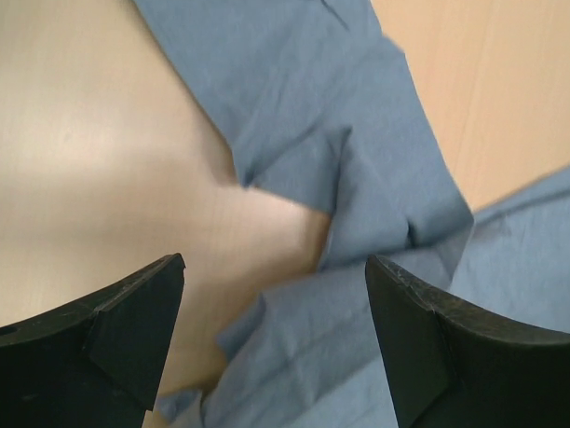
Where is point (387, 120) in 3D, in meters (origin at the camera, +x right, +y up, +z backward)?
(0.076, 0.069, -0.270)

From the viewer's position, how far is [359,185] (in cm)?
26.2

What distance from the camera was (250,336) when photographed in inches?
9.36

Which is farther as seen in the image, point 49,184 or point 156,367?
point 49,184

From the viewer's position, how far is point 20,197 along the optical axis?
0.627 ft

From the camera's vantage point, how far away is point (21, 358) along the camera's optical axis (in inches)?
2.40

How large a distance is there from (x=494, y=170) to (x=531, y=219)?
0.233 feet

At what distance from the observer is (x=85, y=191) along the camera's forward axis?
20.2cm

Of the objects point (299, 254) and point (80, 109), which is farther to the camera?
point (299, 254)

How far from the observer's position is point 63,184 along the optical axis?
0.649ft

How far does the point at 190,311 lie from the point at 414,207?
0.184 metres

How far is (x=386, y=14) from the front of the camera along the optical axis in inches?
10.35

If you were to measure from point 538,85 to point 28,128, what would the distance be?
0.396 m

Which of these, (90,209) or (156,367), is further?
(90,209)

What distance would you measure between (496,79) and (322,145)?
0.177m

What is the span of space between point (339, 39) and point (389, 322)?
203 mm

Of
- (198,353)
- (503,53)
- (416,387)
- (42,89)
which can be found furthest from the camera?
(503,53)

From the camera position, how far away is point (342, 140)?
0.844 feet

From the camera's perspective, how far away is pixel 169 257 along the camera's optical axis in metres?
0.139

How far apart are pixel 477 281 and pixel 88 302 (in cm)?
31.5

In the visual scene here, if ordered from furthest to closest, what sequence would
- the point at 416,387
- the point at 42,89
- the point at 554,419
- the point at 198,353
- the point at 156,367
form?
the point at 198,353
the point at 42,89
the point at 156,367
the point at 416,387
the point at 554,419

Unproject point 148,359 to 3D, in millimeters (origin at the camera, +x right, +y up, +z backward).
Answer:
(-43, -46, -113)

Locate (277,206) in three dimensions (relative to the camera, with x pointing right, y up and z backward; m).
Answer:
(-0.005, 0.005, -0.244)
